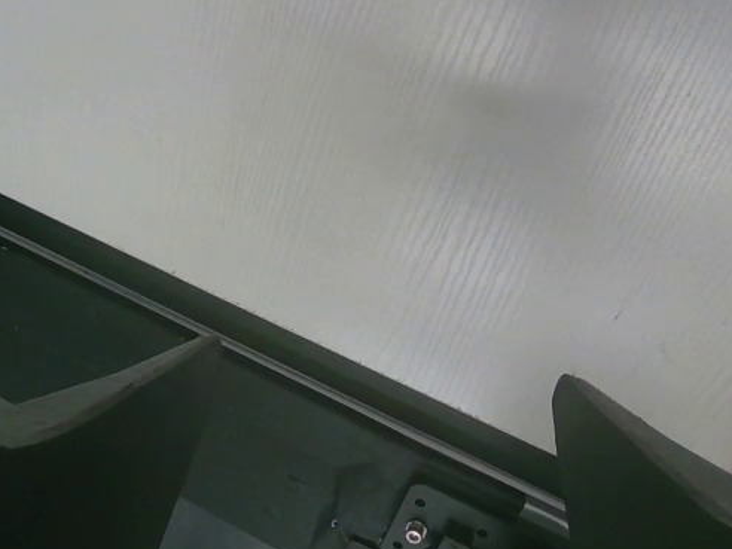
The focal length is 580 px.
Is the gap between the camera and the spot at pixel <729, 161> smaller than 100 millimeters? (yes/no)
No.
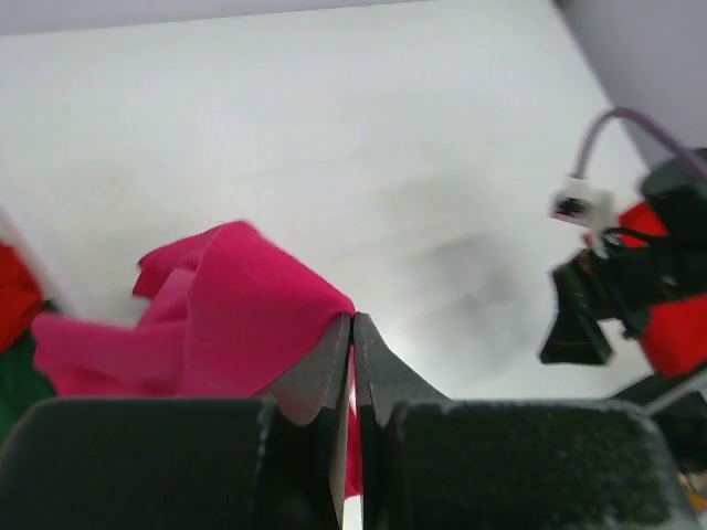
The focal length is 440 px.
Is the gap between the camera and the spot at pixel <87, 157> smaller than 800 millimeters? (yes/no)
Yes.
